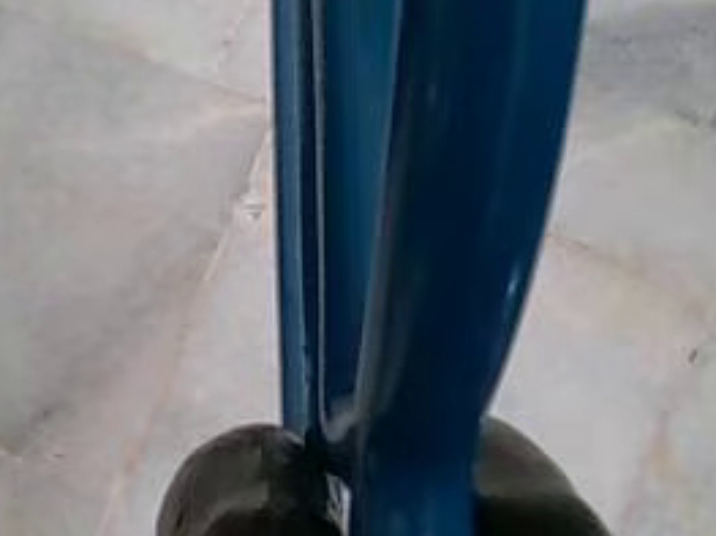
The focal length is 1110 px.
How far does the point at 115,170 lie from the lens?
2.095ft

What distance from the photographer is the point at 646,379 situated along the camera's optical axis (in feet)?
2.11

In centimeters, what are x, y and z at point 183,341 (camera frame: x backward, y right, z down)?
(-62.3, -10.0, 4.1)

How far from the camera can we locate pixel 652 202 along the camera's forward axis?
664mm

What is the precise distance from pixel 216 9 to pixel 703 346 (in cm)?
34.0

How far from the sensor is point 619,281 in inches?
25.70

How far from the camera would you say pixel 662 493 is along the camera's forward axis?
24.87 inches

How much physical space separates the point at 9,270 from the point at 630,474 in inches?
14.53

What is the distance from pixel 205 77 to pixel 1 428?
23.7 centimetres

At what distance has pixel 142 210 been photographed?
2.086 feet

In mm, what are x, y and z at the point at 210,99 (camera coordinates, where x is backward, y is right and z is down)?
(-652, -87, -99)

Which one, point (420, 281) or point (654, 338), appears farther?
point (654, 338)

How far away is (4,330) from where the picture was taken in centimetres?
61.5

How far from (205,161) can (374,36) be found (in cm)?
55.1

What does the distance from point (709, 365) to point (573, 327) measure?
0.08 m

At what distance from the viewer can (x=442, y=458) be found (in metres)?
0.07

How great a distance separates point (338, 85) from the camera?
0.341ft

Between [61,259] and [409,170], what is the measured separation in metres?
0.59

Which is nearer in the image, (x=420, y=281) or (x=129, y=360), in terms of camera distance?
(x=420, y=281)

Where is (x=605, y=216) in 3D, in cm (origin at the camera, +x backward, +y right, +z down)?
(-66.0, 13.8, -2.9)
